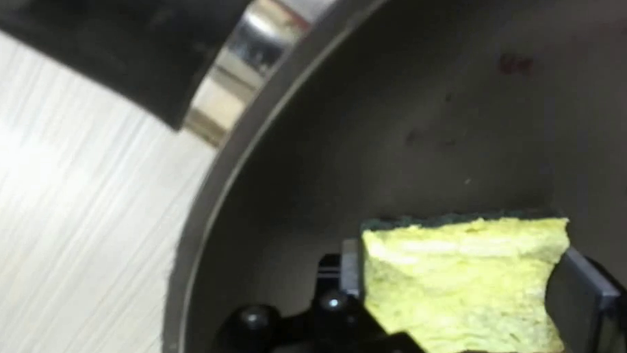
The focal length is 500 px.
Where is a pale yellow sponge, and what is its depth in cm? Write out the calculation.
Pixel: (456, 276)
Edge pixels: (464, 223), (469, 350)
Size in the image = √((469 - 464)² + (350 - 223)²) = 127 px
Actual size ≈ 4.1 cm
Depth = focal length · actual size / size in the image = 500 · 4.1 / 127 = 16.1 cm
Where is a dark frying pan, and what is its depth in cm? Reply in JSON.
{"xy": [578, 90], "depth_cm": 14.7}
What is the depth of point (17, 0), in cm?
16.2
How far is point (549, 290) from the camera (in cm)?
16.1
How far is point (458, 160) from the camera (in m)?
0.163
